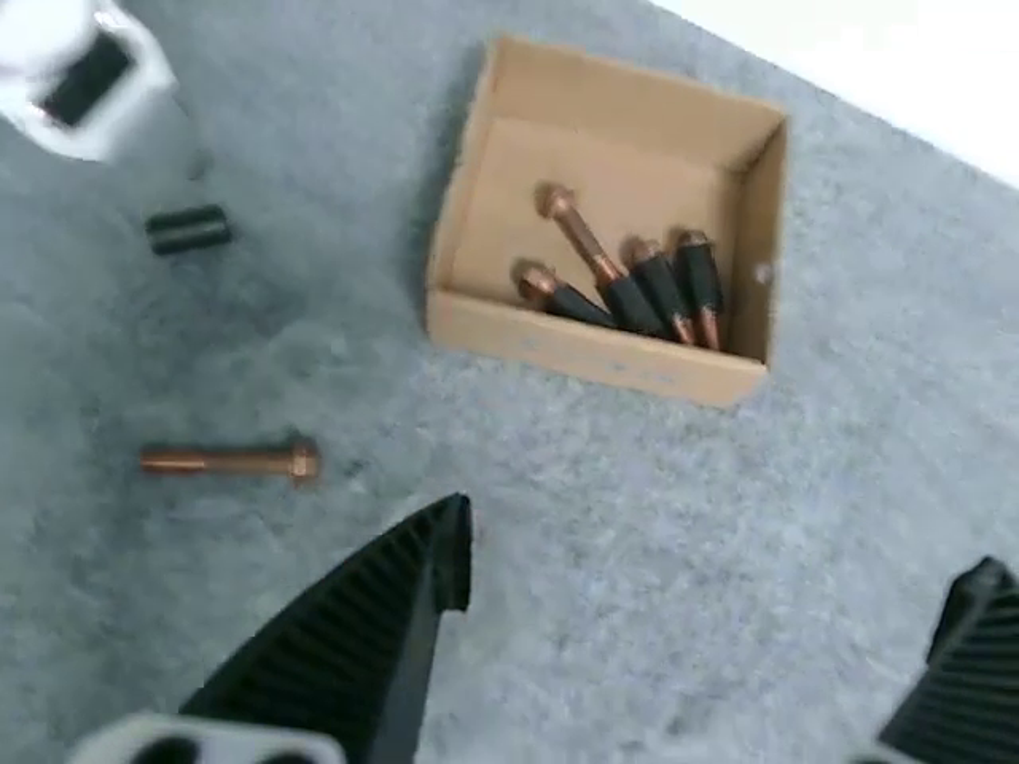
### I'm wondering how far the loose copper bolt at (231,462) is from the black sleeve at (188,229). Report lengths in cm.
~11.3 cm

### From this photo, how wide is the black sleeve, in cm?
~1.8 cm

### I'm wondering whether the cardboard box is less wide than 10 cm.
no

